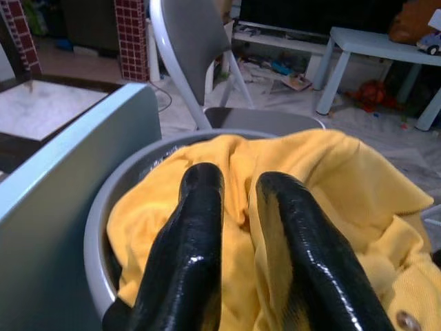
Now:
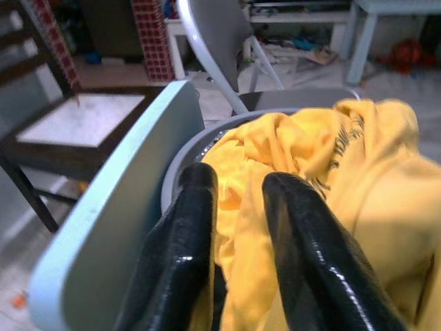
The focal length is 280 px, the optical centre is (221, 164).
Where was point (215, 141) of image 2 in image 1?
[164, 157]
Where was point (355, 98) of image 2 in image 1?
[321, 128]
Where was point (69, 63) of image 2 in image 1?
[29, 44]
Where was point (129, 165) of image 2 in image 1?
[49, 174]
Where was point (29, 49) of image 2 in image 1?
out of view
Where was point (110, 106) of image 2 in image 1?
[67, 98]
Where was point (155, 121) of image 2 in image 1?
[96, 126]
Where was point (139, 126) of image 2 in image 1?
[76, 129]
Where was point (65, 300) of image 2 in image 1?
out of view
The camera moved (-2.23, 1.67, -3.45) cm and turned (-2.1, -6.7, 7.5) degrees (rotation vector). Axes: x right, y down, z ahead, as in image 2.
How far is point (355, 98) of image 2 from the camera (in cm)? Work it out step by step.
Match in image 1: (321, 128)
Lens distortion: small
Corrected for the turn = (321, 128) rotated by (2.1, 6.7, -7.5) degrees = (354, 100)
Parallax in y = 100 - 98 = 2 px, too small to triangulate
Estimated depth ≈ 84.7 cm
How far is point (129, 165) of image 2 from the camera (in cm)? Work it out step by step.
Match in image 1: (49, 174)
Lens distortion: small
Corrected for the turn = (49, 174) rotated by (2.1, 6.7, -7.5) degrees = (93, 182)
Parallax in x = 93 - 129 = -36 px
Pixels from centre = 93 - 221 = -128 px
Depth = (focal length * move right - pixels from centre * move ahead) / parallax = (280 * (-2.23) - (-128) * (-3.45)) / (-36) = (-624.4 - 441.6) / (-36) = -1066 / (-36) = 29.6 cm
